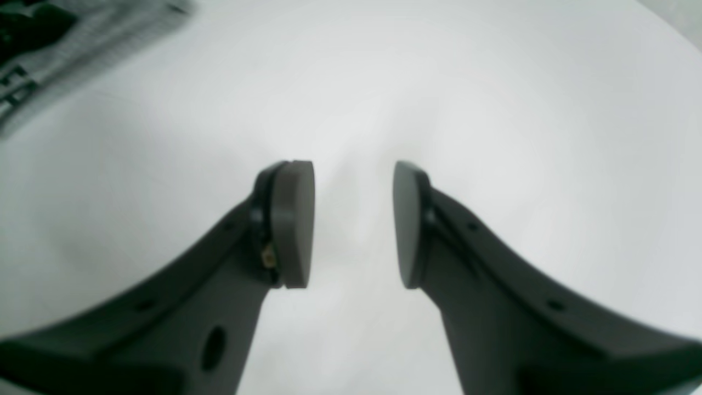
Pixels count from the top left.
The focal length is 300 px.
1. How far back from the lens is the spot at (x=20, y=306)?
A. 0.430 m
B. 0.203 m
B. 0.203 m
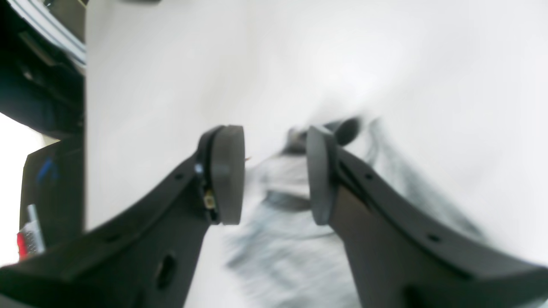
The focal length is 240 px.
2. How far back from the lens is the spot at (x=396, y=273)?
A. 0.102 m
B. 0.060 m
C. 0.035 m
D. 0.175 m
B. 0.060 m
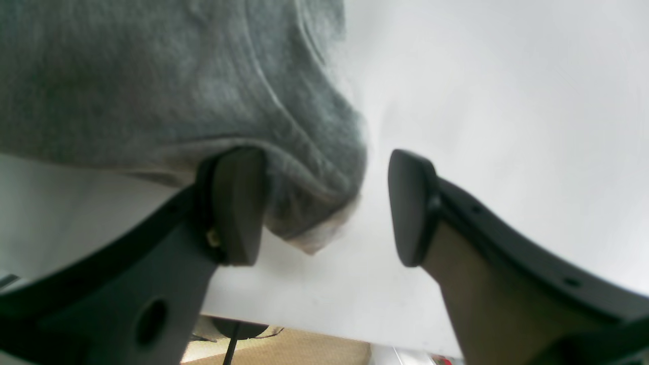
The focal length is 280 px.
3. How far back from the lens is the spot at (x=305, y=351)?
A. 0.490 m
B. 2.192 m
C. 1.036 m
C. 1.036 m
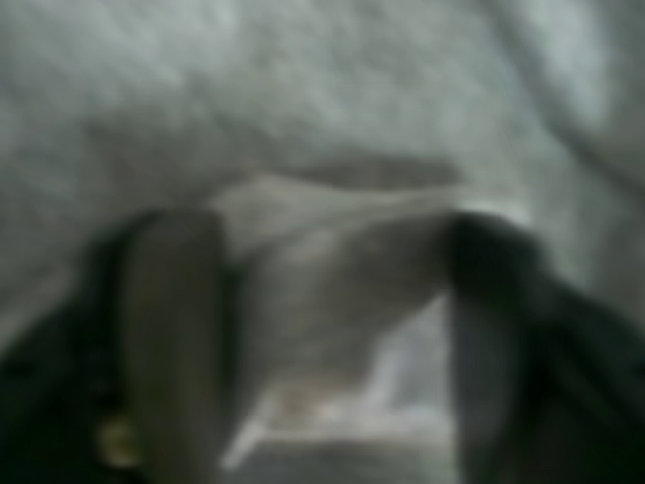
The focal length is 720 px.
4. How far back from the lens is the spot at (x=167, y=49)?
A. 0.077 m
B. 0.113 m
B. 0.113 m
